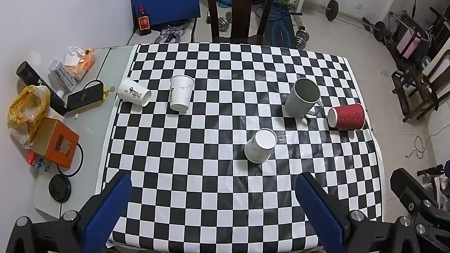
Question: If the photo were rotated 180 degrees, which side of the white paper cup near 130,90 would the grey mug be on, left or right?
Answer: left

Question: If you swept your gaze across the photo from one side edge to the other, which edge, left or right, should you start from to reach the grey mug as early as possible?
Answer: right

Question: If I stand where the camera is, which way do I move my hand to go from the smaller white cup near 182,84 to the red ribbed cup near 350,116, right or left?
Answer: right

Question: A person stands across from the camera looking straight at it. To that person, is the white paper cup near 130,90 on the right or left side of the red ribbed cup near 350,116?
Answer: right

Question: To reach the orange box near 54,143 from the image centre, should the gripper move away from or towards the image's right edge?
Answer: away from

